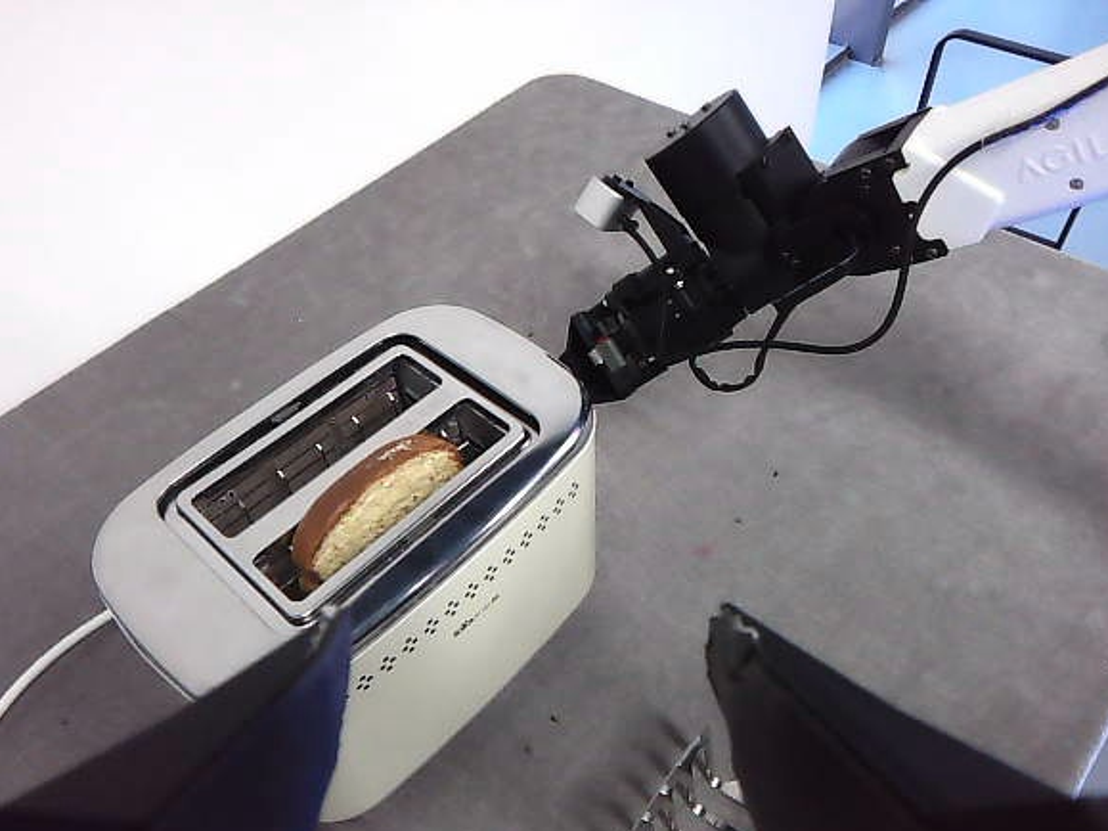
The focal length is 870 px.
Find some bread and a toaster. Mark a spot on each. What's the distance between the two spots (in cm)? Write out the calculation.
Bread: pixel (406, 470), depth ~ 42.2 cm
Toaster: pixel (452, 598), depth ~ 41.6 cm
Difference across the image ~ 6.6 cm
Depth difference = 42.2 - 41.6 = 0.6 cm
Straight-line distance = sqrt(difference across the image**2 + depth difference**2) = sqrt(6.6**2 + 0.6**2) = 6.6 cm
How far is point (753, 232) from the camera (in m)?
0.508
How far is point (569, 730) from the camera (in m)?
0.531
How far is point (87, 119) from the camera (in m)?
0.675
